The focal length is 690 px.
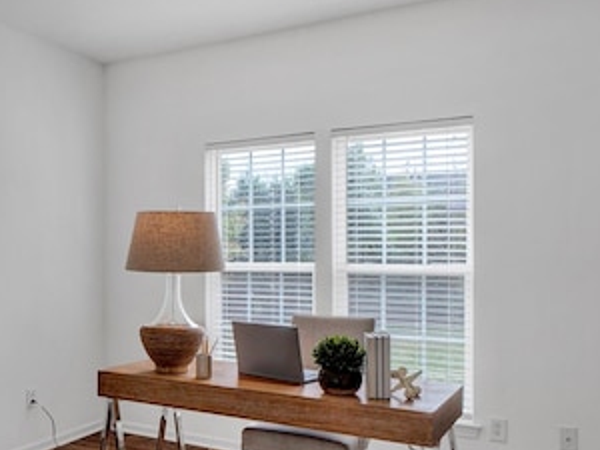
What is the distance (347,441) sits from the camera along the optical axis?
9.70 feet

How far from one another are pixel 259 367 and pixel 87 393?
7.37 ft

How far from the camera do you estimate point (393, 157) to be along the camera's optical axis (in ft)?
13.3

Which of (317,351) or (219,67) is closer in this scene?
(317,351)

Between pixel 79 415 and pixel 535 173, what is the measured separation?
3.16 metres

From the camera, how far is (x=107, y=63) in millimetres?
4793

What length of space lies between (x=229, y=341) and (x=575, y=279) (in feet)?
6.65

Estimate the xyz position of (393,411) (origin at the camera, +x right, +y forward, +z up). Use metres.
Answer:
(0.30, 2.40, -0.62)

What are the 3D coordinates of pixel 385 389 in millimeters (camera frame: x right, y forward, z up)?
(289, 2554, -584)

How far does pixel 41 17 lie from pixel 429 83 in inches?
87.4

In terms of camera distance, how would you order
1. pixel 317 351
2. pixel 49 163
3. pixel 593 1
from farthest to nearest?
pixel 49 163 → pixel 593 1 → pixel 317 351

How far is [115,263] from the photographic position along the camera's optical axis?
4.77 m

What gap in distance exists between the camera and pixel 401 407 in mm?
2437

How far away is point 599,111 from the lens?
11.9 feet

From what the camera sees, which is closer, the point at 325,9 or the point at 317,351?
the point at 317,351

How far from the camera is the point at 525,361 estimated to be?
3731 millimetres

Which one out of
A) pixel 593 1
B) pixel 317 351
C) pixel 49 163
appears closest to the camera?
pixel 317 351

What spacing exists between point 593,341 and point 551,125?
3.50 ft

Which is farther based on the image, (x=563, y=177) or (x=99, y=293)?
(x=99, y=293)

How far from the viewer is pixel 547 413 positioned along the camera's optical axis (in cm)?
368

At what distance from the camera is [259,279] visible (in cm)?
441

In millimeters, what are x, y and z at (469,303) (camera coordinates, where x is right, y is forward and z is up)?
(871, 3889, -414)

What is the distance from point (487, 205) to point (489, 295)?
0.47 metres
